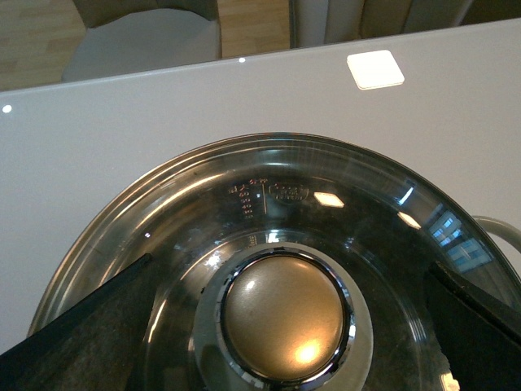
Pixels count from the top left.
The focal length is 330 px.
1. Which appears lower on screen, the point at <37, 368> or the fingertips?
The point at <37, 368>
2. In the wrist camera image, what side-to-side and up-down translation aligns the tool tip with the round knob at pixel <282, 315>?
0.1 cm left, 1.5 cm down
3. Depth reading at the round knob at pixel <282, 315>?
About 10.4 cm
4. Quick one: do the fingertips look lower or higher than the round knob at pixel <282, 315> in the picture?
Higher
